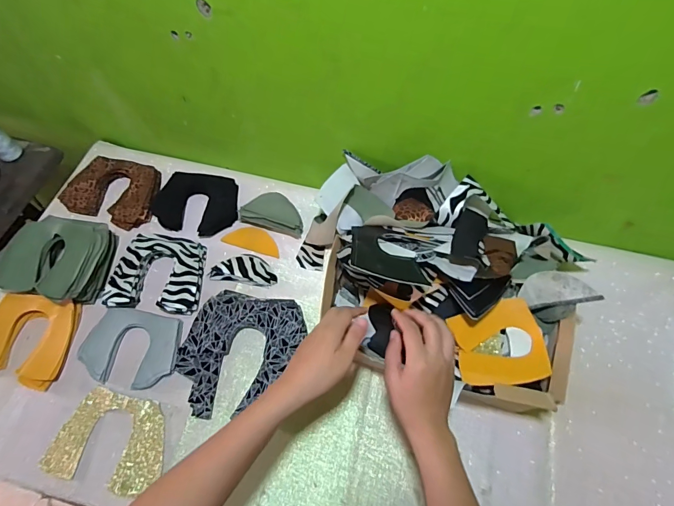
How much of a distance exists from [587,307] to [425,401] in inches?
16.46

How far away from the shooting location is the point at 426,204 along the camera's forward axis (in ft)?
2.030

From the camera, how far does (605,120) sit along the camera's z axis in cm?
49.6

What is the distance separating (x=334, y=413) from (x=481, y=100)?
1.635 feet

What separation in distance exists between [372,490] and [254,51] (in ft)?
2.086

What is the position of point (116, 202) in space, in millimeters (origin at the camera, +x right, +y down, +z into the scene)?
(-436, -101, 736)

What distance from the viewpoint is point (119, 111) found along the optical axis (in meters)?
0.737

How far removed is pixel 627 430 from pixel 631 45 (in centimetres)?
51.3

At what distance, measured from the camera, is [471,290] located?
546 millimetres

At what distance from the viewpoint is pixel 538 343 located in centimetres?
55.2

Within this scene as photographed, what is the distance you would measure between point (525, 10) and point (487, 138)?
18.4 cm

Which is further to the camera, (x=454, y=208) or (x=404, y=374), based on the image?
(x=454, y=208)

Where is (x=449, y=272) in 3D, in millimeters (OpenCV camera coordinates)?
(154, 26, 532)

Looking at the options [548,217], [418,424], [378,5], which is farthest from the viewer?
[548,217]

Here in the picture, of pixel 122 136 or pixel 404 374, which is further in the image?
pixel 122 136

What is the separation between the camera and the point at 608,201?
0.614 meters

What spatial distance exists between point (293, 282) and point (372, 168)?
0.242 m

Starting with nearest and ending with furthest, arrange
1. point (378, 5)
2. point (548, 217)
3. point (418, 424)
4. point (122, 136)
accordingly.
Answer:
point (418, 424) → point (378, 5) → point (548, 217) → point (122, 136)

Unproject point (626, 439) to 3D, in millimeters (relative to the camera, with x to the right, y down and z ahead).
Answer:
(410, 263, 561)

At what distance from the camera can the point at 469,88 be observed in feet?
1.710

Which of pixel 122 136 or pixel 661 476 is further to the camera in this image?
pixel 122 136

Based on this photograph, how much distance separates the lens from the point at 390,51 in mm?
506

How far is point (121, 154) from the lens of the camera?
0.788 metres
